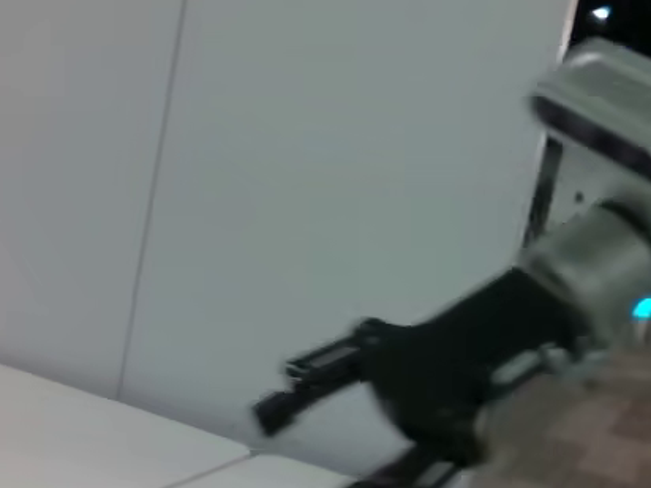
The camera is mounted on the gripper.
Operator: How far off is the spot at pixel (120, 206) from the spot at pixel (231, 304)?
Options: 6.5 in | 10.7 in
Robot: 6.5 in
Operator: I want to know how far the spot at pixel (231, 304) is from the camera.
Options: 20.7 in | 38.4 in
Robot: 38.4 in
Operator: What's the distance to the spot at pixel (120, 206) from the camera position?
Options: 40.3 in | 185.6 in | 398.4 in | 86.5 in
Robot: 40.3 in
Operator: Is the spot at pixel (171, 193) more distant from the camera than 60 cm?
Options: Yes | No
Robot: Yes
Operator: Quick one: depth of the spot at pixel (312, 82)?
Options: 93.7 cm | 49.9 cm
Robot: 93.7 cm
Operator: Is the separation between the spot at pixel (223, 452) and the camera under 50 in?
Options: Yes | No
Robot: Yes
